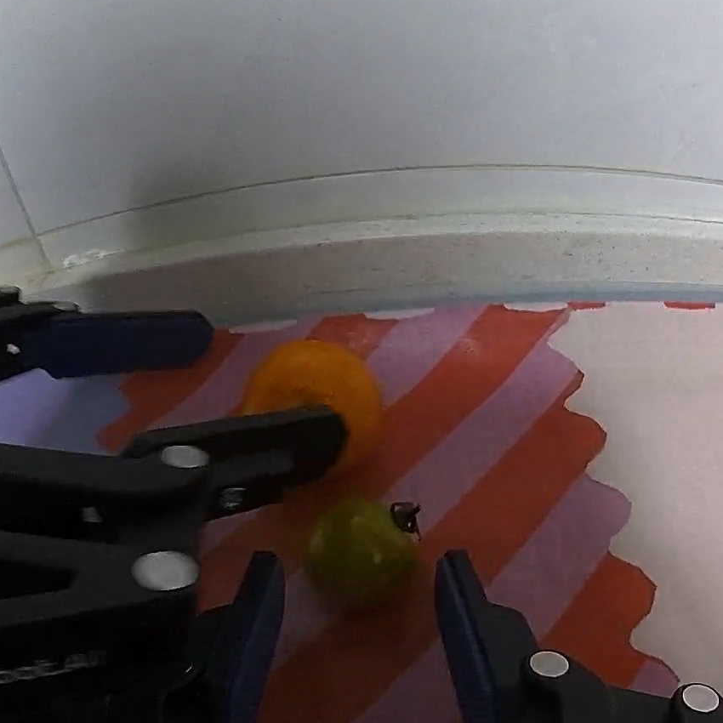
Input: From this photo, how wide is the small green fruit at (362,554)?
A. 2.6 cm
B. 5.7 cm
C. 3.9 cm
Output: A. 2.6 cm
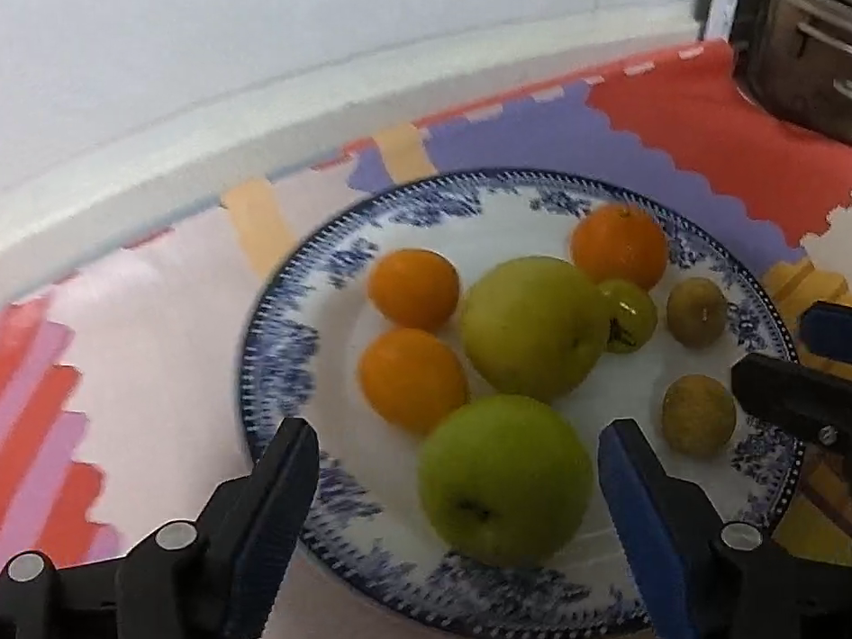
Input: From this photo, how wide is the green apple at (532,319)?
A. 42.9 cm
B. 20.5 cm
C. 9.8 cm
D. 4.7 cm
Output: D. 4.7 cm
